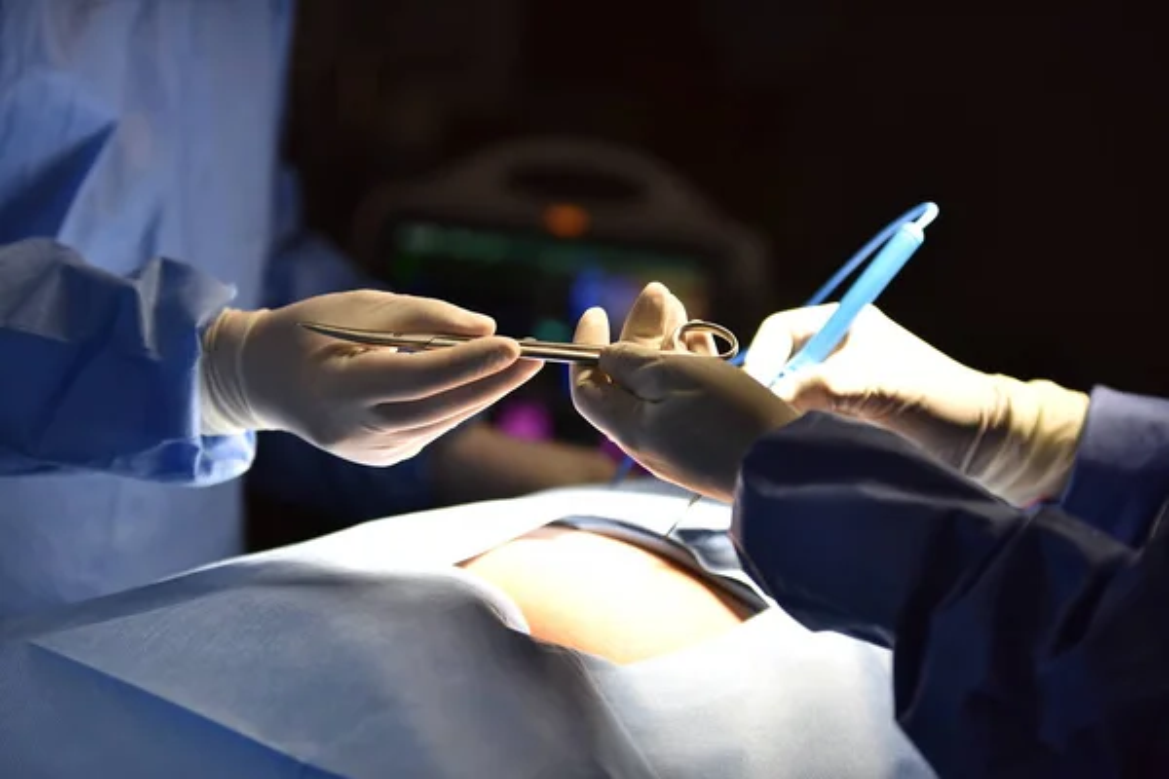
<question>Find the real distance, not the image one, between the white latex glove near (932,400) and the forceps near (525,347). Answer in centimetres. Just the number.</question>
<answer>25.0</answer>
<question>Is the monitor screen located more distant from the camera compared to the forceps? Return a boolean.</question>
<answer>True</answer>
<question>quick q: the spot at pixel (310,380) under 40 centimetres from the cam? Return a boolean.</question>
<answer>False</answer>
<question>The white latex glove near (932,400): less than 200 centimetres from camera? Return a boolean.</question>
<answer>True</answer>
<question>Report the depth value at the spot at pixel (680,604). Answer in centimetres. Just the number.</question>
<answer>97.7</answer>
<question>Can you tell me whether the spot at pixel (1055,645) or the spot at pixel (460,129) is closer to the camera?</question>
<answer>spot at pixel (1055,645)</answer>
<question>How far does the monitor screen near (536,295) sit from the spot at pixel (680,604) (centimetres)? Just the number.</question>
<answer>41.0</answer>
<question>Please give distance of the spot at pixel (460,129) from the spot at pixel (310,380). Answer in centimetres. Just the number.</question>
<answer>57.6</answer>
